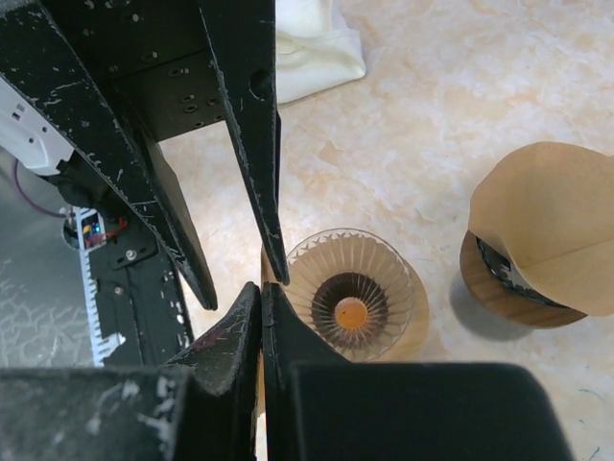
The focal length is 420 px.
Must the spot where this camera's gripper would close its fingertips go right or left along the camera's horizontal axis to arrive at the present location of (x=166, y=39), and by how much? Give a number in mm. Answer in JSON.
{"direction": "left", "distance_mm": 29}

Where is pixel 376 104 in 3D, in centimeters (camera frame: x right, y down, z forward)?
(9.3, -17.1, 57.1)

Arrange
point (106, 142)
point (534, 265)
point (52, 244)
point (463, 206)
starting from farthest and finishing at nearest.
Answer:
1. point (52, 244)
2. point (463, 206)
3. point (534, 265)
4. point (106, 142)

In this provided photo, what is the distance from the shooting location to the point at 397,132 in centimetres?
54.7

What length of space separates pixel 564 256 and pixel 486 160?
0.753ft

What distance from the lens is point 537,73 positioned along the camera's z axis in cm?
54.0

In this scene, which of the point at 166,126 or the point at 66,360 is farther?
the point at 66,360

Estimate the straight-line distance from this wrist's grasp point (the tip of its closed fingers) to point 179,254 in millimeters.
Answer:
33

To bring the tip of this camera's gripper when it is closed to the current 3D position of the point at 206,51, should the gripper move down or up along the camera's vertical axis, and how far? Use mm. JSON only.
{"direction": "up", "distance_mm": 83}

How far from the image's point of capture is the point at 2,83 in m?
0.378

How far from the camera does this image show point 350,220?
51.3 centimetres

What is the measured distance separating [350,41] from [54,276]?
525 mm

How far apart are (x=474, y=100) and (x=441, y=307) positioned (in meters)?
0.272

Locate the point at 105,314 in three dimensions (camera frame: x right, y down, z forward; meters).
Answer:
(-0.264, 0.110, 0.522)

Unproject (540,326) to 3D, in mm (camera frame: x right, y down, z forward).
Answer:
(163, 67, 302)

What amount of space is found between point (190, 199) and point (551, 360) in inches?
18.21

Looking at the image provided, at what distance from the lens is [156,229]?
141 mm

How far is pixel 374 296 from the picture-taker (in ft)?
1.090

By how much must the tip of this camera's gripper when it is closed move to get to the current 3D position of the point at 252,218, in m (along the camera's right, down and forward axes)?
(-0.057, -0.037, 0.394)

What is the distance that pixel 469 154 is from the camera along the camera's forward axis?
517 millimetres

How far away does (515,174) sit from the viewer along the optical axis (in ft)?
0.923

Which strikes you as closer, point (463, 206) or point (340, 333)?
point (340, 333)

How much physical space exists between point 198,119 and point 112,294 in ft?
1.420

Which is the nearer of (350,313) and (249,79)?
(249,79)

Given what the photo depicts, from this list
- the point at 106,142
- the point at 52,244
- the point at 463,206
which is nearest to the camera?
the point at 106,142

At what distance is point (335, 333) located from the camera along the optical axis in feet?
1.086

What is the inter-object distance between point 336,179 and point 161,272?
259mm
